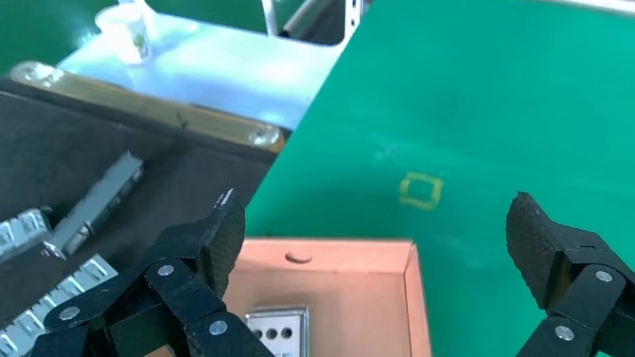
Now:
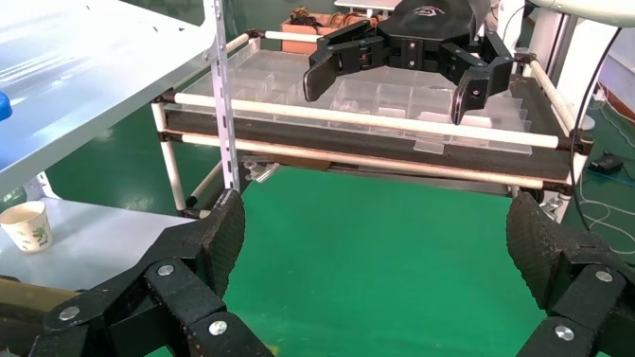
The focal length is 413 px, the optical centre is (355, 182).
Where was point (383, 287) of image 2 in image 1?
[567, 126]
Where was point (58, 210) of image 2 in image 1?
[152, 24]
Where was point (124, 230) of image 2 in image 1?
[226, 51]
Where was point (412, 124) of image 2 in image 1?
out of view
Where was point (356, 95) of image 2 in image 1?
out of view
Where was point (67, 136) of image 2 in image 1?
out of view
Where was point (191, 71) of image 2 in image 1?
out of view
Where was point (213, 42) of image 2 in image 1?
out of view
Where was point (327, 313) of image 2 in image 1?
[498, 149]
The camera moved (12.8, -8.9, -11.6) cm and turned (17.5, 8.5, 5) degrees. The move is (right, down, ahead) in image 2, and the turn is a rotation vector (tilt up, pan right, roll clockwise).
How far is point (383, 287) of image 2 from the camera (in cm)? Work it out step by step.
Same point in image 1: (567, 126)
Lens distortion: small
With the camera's turn undone = (567, 126) rotated by (-17.5, -8.5, -5) degrees = (494, 238)
Disparity in x = 494 − 383 = 111 px
Pixels from centre = 494 − 355 = 139 px
Depth = (focal length × move right − pixels from centre × move ahead) ÷ disparity = (413 × 12.8 − 139 × (-11.6)) ÷ 111 = (5286.4 − (-1612.4)) ÷ 111 = 6898.8 ÷ 111 = 62.2 cm
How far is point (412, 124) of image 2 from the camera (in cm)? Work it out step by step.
Same point in image 1: out of view, so can't triangulate
Depth by eye ≈ 99.1 cm
